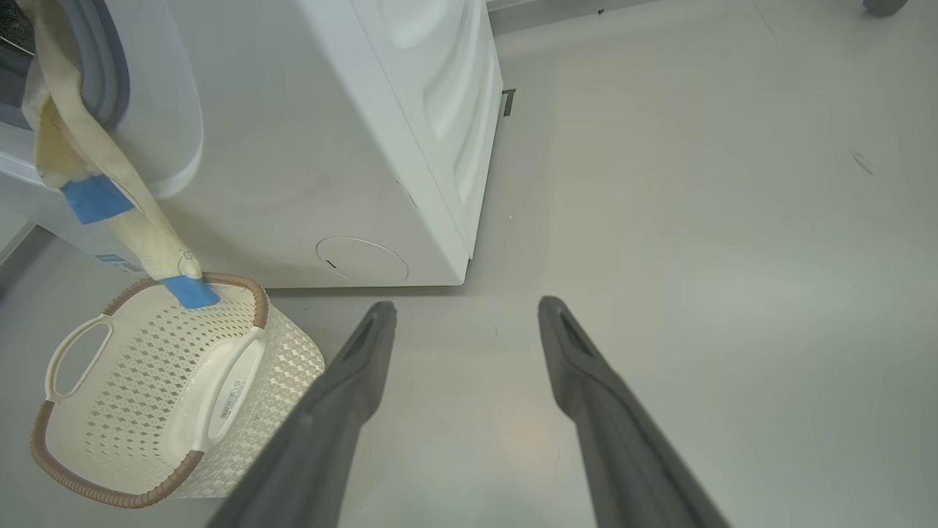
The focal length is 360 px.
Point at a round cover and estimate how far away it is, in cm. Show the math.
Pixel: (362, 258)
Endpoints: (317, 248), (407, 275)
Size in the image = √((407 − 317)² + (275 − 248)²) = 94 px
Real size ≈ 10.9 cm
Depth = focal length × real size / size in the image = 360 × 10.9 / 94 = 41.7 cm
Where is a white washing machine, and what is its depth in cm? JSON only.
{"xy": [308, 147], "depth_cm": 28.4}
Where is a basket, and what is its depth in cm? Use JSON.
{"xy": [146, 345], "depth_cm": 48.8}
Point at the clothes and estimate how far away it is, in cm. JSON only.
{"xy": [111, 213], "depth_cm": 33.9}
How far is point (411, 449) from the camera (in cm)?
38.3
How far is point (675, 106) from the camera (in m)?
0.556
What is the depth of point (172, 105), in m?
0.288
